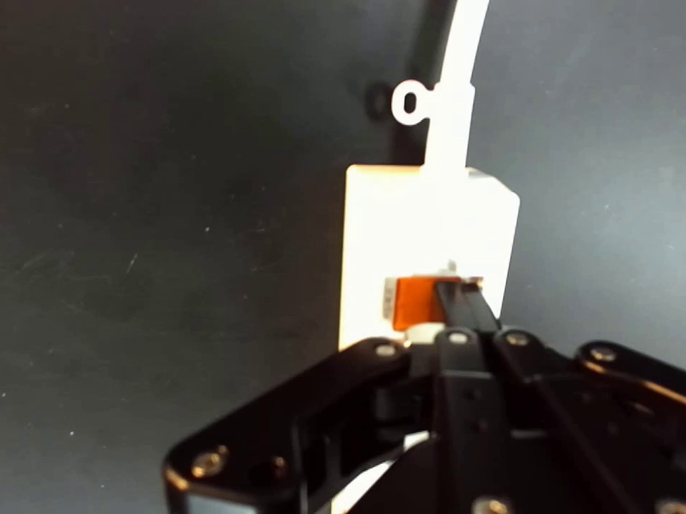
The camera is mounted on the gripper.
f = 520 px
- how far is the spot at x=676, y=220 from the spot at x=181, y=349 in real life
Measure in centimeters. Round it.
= 21
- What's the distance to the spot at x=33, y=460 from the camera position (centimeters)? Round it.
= 22
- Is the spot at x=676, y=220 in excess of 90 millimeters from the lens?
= yes
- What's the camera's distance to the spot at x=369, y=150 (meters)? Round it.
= 0.19
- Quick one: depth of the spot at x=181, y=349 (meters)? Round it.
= 0.21
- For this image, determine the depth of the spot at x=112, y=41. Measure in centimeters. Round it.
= 16
